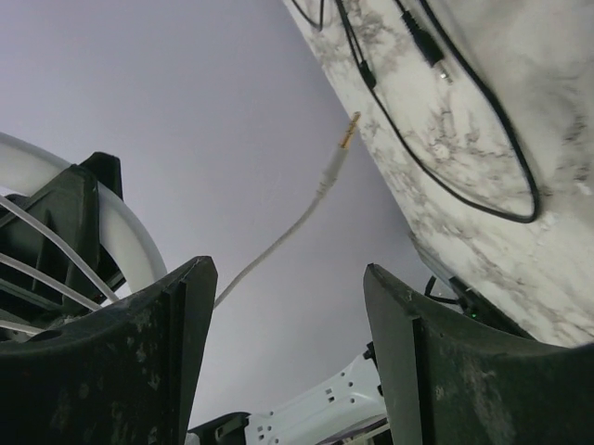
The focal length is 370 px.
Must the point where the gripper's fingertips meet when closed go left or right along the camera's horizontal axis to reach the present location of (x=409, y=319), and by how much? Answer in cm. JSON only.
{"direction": "right", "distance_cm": 3.2}

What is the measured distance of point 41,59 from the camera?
638mm

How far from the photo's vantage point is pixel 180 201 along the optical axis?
0.69 metres

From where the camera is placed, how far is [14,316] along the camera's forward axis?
0.21 m

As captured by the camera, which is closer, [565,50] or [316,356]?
[565,50]

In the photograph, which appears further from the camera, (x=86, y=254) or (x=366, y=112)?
(x=366, y=112)

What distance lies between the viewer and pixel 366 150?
0.67 meters

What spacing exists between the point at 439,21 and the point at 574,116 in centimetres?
8.5

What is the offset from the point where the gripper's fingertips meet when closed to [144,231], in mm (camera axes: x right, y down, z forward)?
(-79, -16, 48)

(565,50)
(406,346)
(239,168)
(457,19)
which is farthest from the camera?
(239,168)

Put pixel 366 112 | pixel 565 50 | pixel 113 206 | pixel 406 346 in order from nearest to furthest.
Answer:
pixel 406 346
pixel 565 50
pixel 113 206
pixel 366 112

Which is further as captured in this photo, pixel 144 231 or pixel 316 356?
pixel 316 356

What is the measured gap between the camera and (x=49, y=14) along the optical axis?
24.50 inches

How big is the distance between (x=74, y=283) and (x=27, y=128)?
63.8cm

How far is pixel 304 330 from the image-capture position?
75.8 centimetres

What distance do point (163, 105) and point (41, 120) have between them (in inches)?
9.09

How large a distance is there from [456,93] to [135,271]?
0.669 ft

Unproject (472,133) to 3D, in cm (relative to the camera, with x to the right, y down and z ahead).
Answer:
(10.3, -5.5, 21.5)

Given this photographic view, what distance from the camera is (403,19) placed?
0.20m

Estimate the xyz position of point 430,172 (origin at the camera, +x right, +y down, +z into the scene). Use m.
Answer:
(0.119, -0.048, 0.332)

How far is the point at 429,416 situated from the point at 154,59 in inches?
28.04

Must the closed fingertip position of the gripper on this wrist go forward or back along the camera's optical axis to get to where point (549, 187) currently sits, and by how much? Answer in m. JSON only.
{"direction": "forward", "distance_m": 0.021}

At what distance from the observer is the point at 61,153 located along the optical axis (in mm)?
675

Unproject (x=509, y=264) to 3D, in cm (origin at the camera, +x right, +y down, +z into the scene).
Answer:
(16.3, 3.1, 28.1)

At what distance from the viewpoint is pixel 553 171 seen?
161 mm

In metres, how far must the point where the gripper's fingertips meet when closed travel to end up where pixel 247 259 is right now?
0.58
